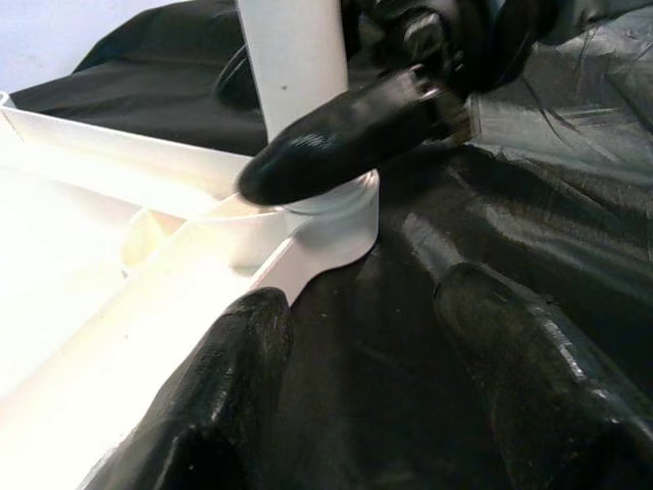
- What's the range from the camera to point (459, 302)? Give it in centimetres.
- about 9.2 cm
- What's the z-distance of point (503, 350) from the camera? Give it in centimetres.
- about 7.4 cm
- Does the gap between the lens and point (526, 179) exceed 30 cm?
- no
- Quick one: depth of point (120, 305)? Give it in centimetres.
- about 14.8 cm
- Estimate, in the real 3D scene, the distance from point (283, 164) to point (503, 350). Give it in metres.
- about 0.082 m
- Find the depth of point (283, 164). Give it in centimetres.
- about 12.6 cm
